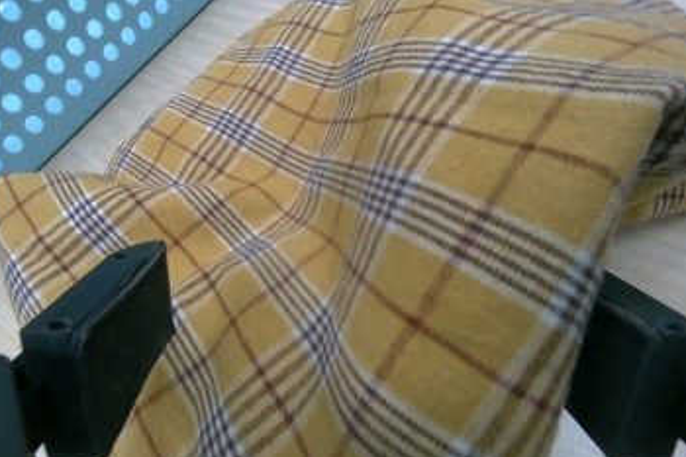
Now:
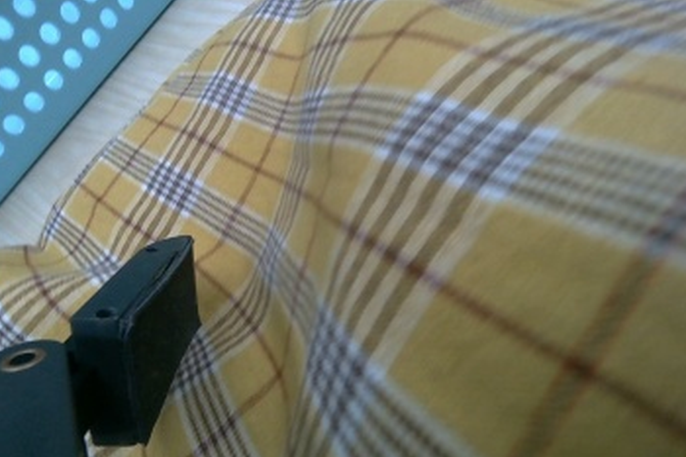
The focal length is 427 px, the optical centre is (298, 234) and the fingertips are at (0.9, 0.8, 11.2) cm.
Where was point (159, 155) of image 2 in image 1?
[223, 105]
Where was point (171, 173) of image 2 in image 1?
[233, 118]
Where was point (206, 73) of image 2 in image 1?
[264, 45]
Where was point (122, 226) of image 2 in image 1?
[190, 157]
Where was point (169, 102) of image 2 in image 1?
[229, 68]
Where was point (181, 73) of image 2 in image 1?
[237, 47]
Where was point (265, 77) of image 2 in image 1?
[315, 49]
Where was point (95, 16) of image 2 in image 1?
[150, 3]
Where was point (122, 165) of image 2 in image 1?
[188, 113]
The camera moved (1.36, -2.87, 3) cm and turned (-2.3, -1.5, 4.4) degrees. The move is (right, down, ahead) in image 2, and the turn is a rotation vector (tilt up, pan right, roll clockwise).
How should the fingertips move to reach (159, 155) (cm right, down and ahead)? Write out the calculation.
Match in image 1: (223, 105)
Lens distortion: small
With the camera's turn undone = (223, 105) rotated by (2.3, 1.5, -4.4) degrees = (223, 93)
Disparity in x = 223 - 159 = 64 px
Pixels from centre = 223 - 298 = -75 px
Depth = (focal length * move right - pixels from centre * move ahead) / disparity = (427 * 1.36 - (-75) * 3) / 64 = (580.72 - (-225)) / 64 = 805.72 / 64 = 12.6 cm
Right of the camera = (x - centre x) * depth / focal length = (159 - 298) * 12.6 / 427 = -4.1 cm
Down from the camera = (y - centre y) * depth / focal length = (155 - 234) * 12.6 / 427 = -2.3 cm
From the fingertips = (right, down, depth) - fingertips = (-4.1, -2.3, 12.6) - (0.9, 0.8, 11.2) = (-5.0, -3.1, 1.4) cm
Between the fingers? no
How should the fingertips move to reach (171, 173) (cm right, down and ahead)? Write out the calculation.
Match in image 1: (233, 118)
Lens distortion: small
With the camera's turn undone = (233, 118) rotated by (2.3, 1.5, -4.4) degrees = (234, 105)
Disparity in y = 105 - 173 = -68 px
Pixels from centre = 105 - 234 = -129 px
Depth = (focal length * move down - pixels from centre * move ahead) / disparity = (427 * (-2.87) - (-129) * 3) / (-68) = (-1225.49 - (-387)) / (-68) = -838.49 / (-68) = 12.3 cm
Right of the camera = (x - centre x) * depth / focal length = (171 - 298) * 12.3 / 427 = -3.7 cm
Down from the camera = (y - centre y) * depth / focal length = (173 - 234) * 12.3 / 427 = -1.8 cm
From the fingertips = (right, down, depth) - fingertips = (-3.7, -1.8, 12.3) - (0.9, 0.8, 11.2) = (-4.6, -2.6, 1.1) cm
Between the fingers? no
